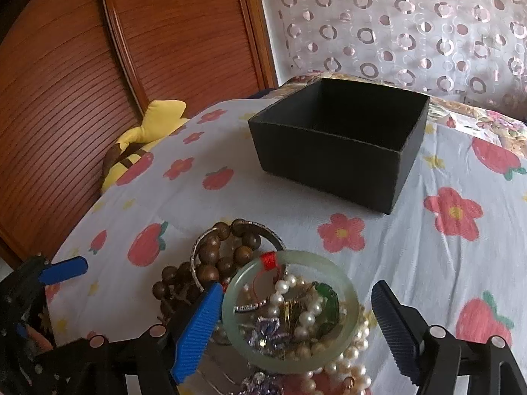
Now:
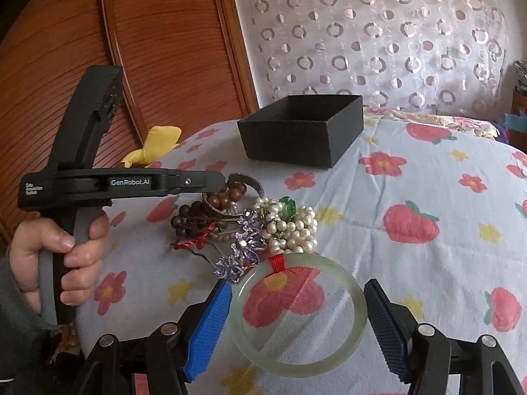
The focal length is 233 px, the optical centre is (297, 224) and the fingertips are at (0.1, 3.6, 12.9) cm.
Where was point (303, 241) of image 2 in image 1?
[349, 372]
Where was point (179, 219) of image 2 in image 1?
[164, 287]
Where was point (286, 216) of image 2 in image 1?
[324, 321]
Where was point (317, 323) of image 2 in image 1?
out of view
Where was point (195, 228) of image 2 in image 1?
[184, 299]
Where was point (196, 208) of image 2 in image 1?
[185, 274]
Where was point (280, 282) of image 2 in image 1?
out of view
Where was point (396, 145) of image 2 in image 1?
[466, 176]
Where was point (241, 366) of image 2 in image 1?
out of view
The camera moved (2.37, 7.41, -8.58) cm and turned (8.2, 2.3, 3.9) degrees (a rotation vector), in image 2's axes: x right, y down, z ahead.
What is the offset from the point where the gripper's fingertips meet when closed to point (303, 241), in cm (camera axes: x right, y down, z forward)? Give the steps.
In image 1: (349, 372)
Lens distortion: too large to triangulate
Depth ~ 16.8 cm
Right of the camera = (x - centre x) * depth / focal length = (303 - 297) * 16.8 / 233 = 0.4 cm
Down from the camera = (y - centre y) * depth / focal length = (241 - 224) * 16.8 / 233 = 1.2 cm
Offset = (right, down, depth) - fingertips = (0.4, 1.2, 16.8) - (0.1, 3.6, 12.9) = (0.3, -2.4, 3.9) cm
Between the fingers? no
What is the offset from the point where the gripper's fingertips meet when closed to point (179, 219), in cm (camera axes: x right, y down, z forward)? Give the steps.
In image 1: (164, 287)
Lens distortion: too large to triangulate
Depth ~ 20.4 cm
Right of the camera ~ -11.4 cm
Down from the camera ~ -0.4 cm
Offset = (right, down, depth) - fingertips = (-11.4, -0.4, 20.4) - (0.1, 3.6, 12.9) = (-11.5, -4.0, 7.5) cm
Between the fingers? no
